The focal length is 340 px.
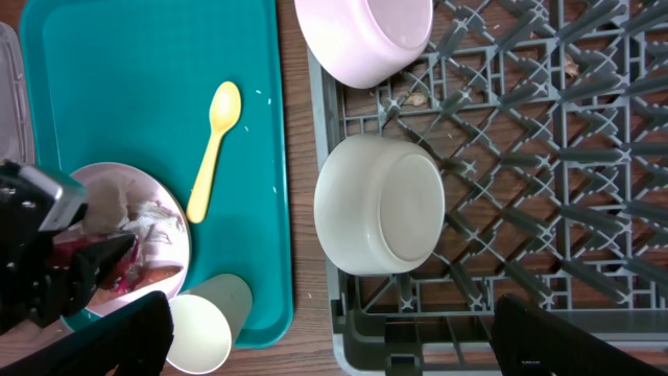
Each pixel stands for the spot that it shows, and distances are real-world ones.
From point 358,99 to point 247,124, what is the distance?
12.2 centimetres

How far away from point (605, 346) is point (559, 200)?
0.999ft

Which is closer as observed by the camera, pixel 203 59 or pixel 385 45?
pixel 385 45

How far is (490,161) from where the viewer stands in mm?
332

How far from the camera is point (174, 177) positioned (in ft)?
1.26

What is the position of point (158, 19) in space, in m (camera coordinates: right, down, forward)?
(-0.190, -0.184, 0.370)

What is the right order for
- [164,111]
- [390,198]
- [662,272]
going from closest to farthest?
1. [390,198]
2. [662,272]
3. [164,111]

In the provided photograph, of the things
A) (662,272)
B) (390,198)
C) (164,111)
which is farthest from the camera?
(164,111)

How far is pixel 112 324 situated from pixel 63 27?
0.46m

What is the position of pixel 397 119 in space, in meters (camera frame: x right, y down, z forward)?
(0.065, -0.066, 0.335)

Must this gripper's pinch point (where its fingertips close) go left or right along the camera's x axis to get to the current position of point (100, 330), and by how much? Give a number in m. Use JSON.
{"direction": "left", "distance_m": 0.047}

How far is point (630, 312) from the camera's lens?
312 mm

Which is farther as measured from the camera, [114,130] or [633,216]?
[114,130]

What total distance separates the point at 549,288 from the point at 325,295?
22.5cm

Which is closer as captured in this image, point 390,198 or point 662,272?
point 390,198

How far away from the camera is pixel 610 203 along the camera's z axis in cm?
31.3

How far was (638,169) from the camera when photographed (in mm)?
307

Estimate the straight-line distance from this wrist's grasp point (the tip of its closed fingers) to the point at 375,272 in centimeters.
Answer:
16.1

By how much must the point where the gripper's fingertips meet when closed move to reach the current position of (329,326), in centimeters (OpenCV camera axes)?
(-0.2, 12.2, 28.4)

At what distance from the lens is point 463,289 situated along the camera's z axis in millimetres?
335

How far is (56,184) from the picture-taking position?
10.25 inches

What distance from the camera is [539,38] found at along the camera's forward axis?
307mm

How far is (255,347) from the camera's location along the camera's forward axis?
380 mm

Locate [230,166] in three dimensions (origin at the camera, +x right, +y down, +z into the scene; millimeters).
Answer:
(-111, -22, 374)

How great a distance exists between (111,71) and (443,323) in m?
0.45

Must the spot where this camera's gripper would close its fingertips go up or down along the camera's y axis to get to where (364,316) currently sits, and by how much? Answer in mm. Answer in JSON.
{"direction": "down", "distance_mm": 99}

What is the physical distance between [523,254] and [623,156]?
0.404 ft
